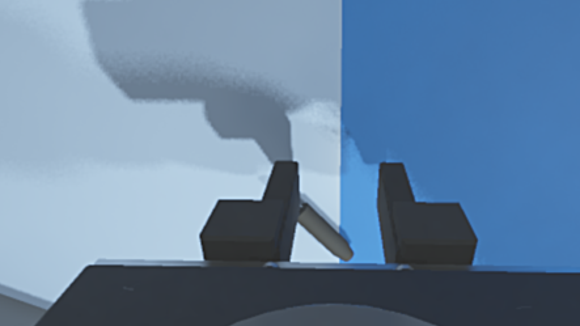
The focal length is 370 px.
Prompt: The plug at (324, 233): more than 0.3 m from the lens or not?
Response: No.

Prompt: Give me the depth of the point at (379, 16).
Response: Around 0.139 m.

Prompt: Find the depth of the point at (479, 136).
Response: Around 0.155 m.

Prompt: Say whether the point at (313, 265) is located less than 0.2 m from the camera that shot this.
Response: Yes.

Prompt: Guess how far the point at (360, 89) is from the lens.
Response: Estimated at 0.152 m.

